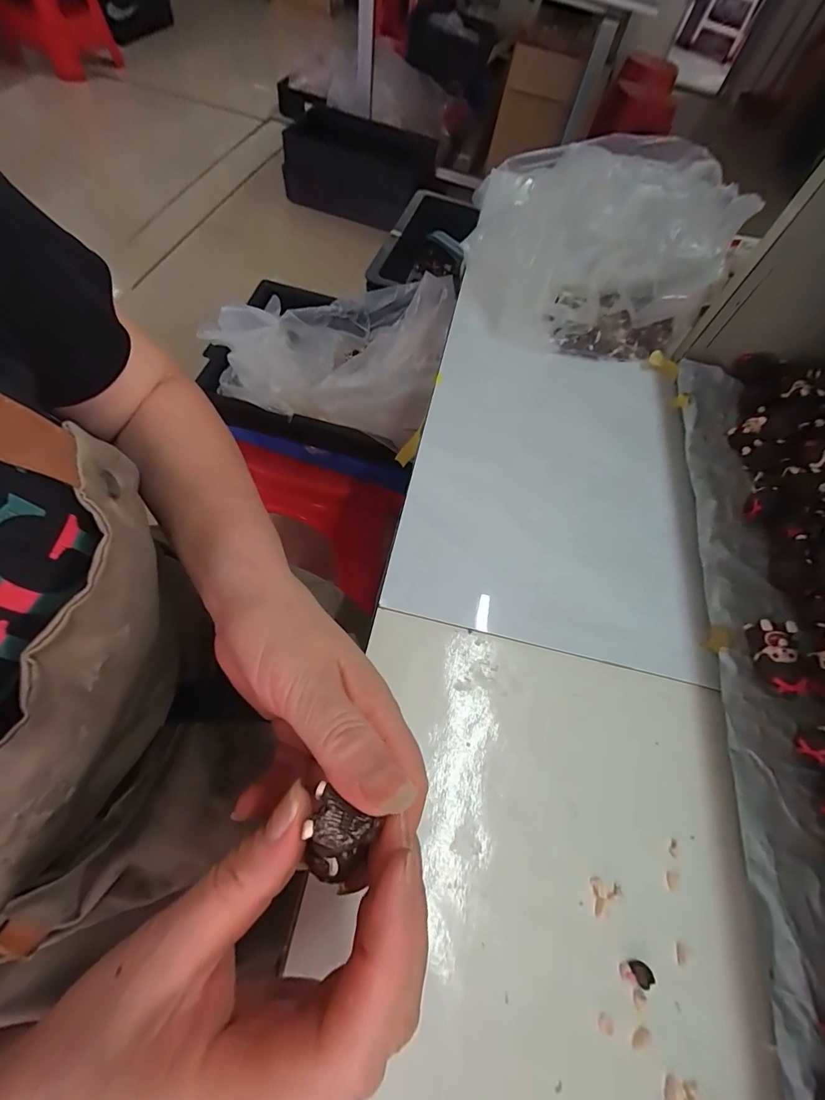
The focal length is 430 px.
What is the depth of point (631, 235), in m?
0.38
